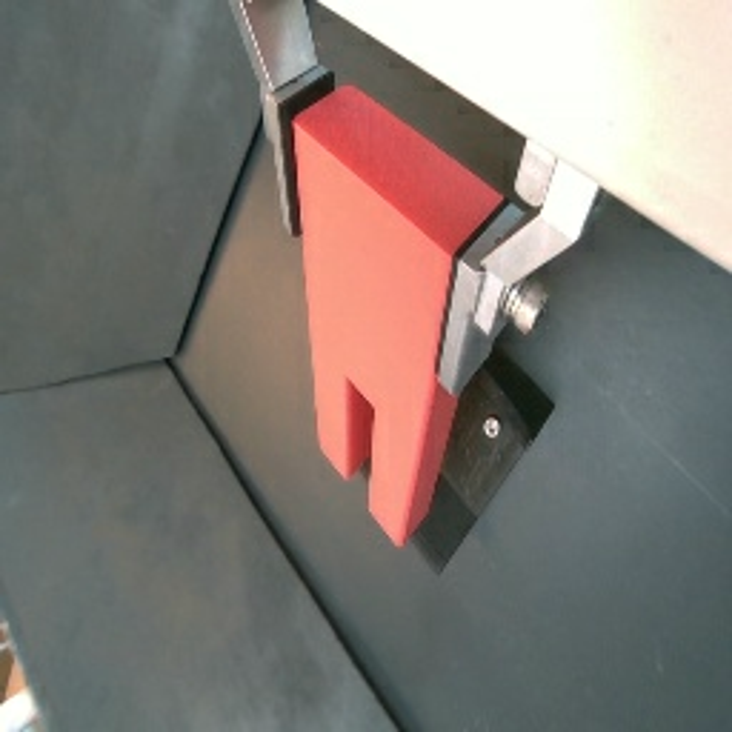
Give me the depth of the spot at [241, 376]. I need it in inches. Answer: 16.5 inches
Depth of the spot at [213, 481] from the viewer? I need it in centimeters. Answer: 42.2 centimeters
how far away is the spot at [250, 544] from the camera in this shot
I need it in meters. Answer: 0.400 meters
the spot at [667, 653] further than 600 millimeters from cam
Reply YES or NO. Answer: NO
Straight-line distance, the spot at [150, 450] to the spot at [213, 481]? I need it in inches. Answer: 2.7 inches
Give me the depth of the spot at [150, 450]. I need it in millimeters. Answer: 433 millimeters
